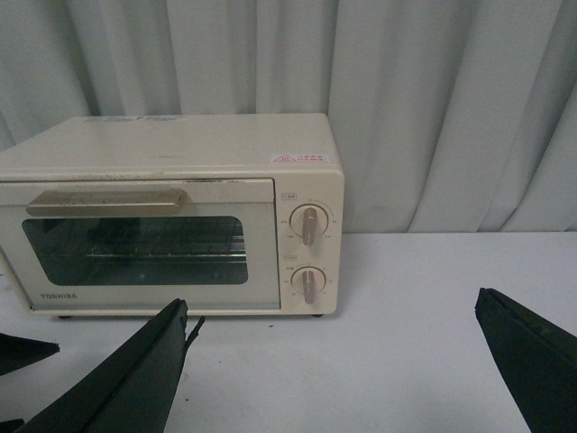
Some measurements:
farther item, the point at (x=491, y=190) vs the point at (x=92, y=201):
the point at (x=491, y=190)
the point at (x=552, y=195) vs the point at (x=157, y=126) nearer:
the point at (x=157, y=126)
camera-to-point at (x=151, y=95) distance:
0.484 m
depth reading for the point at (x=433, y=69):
0.461 m
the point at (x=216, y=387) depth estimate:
0.367 m
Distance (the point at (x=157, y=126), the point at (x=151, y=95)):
0.070 m
